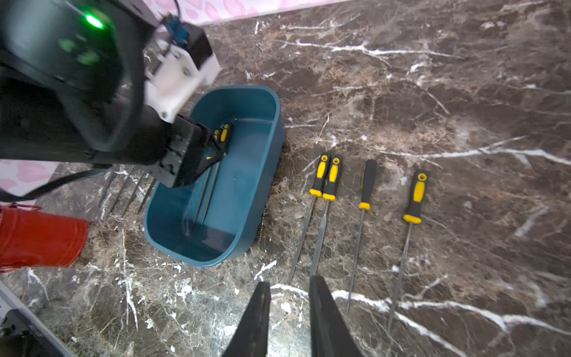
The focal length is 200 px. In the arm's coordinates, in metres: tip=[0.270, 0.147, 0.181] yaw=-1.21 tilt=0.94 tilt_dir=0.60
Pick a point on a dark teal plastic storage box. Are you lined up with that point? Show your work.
Dark teal plastic storage box: pixel (219, 239)
Going straight down, the gripper lands at: (332, 286)
Error right in the picture: about -0.164 m
Error up in the picture: about 0.056 m
Picture right, in the arm's axes = (cos(yaw), sin(yaw)) = (cos(-1.21), sin(-1.21)) = (0.353, -0.936)
Picture up, in the arm's axes = (-sin(yaw), cos(yaw)) = (0.936, 0.353)
Move = error right * picture right + error up * picture up = -0.164 * (0.353, -0.936) + 0.056 * (0.936, 0.353) = (-0.005, 0.173) m
New position = tip + move = (0.270, 0.147) + (-0.005, 0.173) = (0.265, 0.320) m
Length of the move = sqrt((-0.005)^2 + 0.173^2) = 0.173 m
Lined up (within 0.02 m)? 0.173 >= 0.02, so no
